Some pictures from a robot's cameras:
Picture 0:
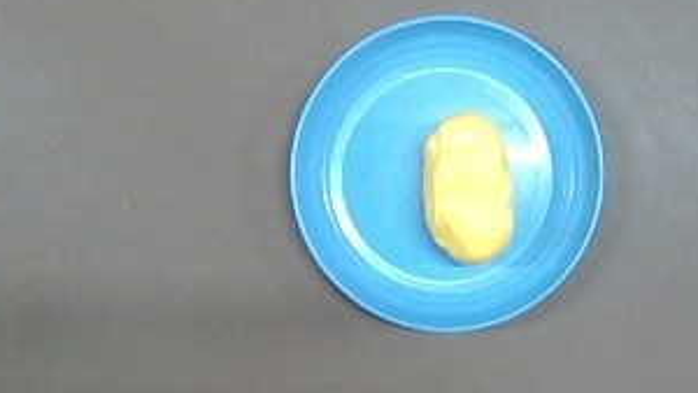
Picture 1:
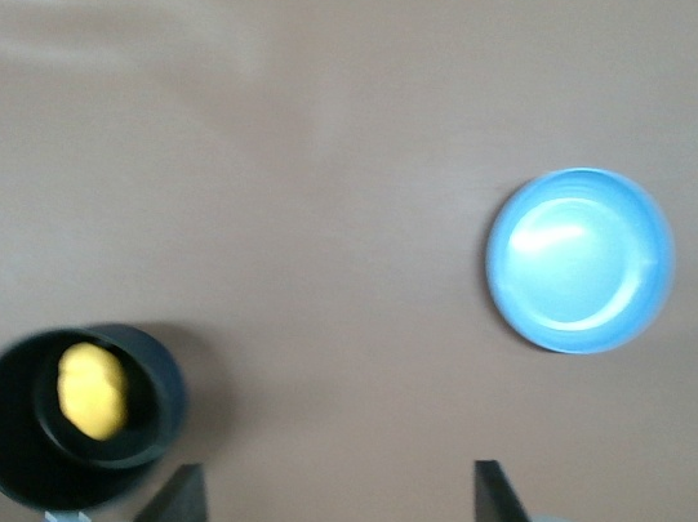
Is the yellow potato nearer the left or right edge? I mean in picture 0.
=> Right
